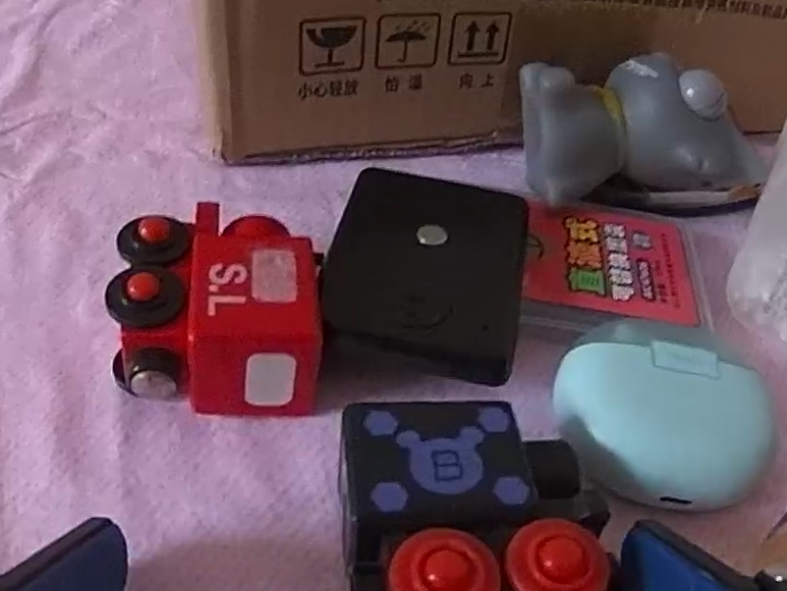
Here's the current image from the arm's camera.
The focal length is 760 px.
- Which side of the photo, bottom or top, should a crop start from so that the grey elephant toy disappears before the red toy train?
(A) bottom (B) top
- (B) top
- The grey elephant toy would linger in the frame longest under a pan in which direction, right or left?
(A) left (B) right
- (B) right
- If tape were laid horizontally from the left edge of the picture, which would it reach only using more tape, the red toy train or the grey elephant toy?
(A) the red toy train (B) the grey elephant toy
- (B) the grey elephant toy
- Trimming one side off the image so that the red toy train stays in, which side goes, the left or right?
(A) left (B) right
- (B) right
